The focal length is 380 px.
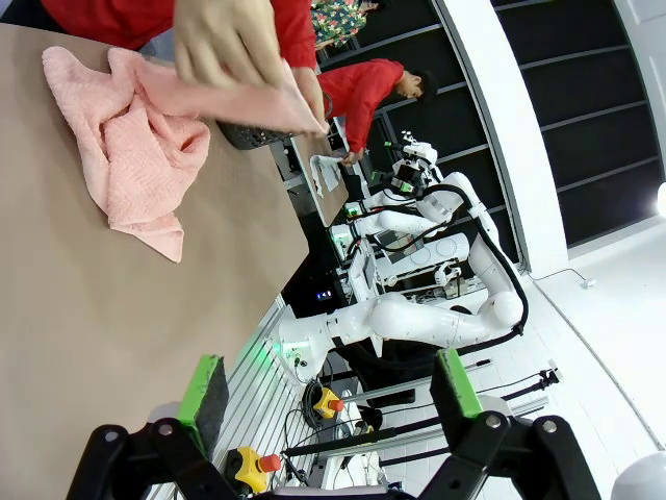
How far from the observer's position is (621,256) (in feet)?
11.109

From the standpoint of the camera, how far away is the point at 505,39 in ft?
10.841

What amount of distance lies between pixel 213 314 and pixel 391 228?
172.0 centimetres

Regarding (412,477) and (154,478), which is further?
(412,477)

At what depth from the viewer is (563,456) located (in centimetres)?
7.8

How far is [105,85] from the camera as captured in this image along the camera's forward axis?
0.437m

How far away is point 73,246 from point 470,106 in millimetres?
4243

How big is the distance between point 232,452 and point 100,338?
46.8 cm

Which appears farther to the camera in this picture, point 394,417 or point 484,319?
point 394,417

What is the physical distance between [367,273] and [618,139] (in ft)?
11.790

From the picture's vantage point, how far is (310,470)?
3.143ft

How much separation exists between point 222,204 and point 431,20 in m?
4.068

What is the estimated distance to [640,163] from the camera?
3.454 m

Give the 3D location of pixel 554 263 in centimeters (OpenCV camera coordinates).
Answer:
(263.6, 8.3, 396.8)

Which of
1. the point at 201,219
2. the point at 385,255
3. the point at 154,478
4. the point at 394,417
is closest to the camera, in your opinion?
the point at 154,478

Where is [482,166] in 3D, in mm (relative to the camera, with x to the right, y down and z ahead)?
(1706, -1022, 3995)

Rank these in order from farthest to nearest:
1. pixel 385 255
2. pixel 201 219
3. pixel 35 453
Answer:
1. pixel 385 255
2. pixel 201 219
3. pixel 35 453

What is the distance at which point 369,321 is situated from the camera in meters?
1.061

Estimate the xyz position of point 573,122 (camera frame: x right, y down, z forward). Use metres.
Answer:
(2.748, -1.519, 3.501)

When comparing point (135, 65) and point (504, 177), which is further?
point (504, 177)

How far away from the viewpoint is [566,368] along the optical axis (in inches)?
99.43

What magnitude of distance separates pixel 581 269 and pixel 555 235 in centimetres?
50.3

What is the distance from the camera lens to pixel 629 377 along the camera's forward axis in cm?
206.9
